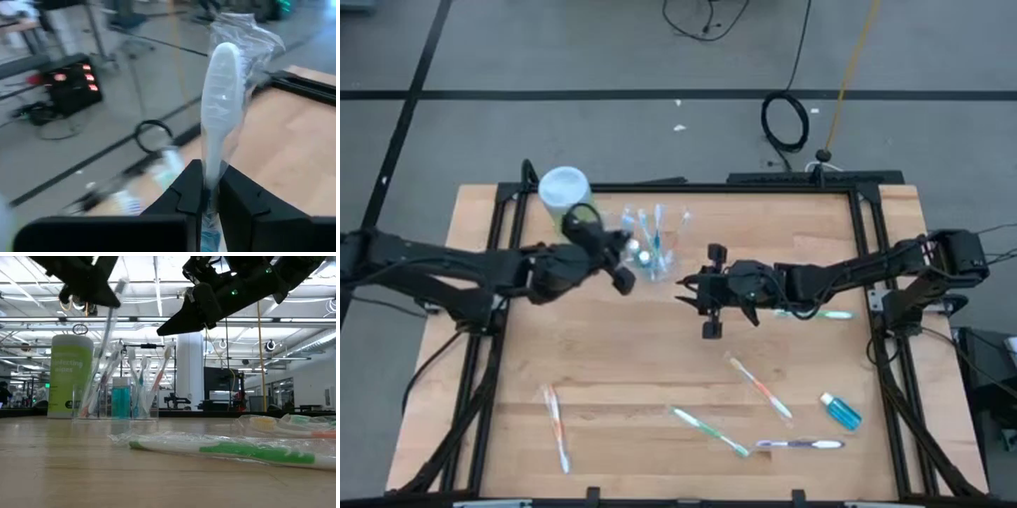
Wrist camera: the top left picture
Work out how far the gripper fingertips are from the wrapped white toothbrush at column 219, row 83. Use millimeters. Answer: Roughly 44mm.
